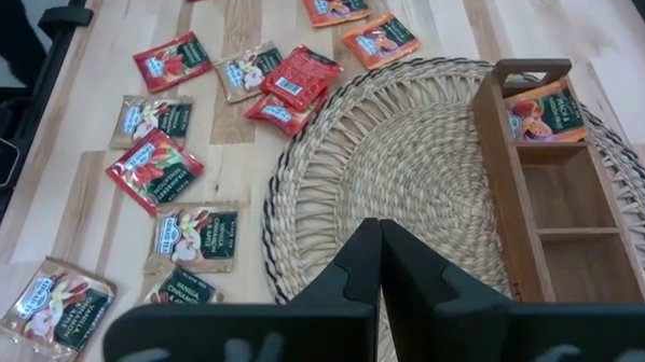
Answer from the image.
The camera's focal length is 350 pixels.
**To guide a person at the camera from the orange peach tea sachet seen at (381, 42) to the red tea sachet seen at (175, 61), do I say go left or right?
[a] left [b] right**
[a] left

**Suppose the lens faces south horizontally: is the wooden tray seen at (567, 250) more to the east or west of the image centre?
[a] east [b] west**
[b] west

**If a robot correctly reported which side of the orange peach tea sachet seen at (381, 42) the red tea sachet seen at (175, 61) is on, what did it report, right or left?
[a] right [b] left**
[b] left

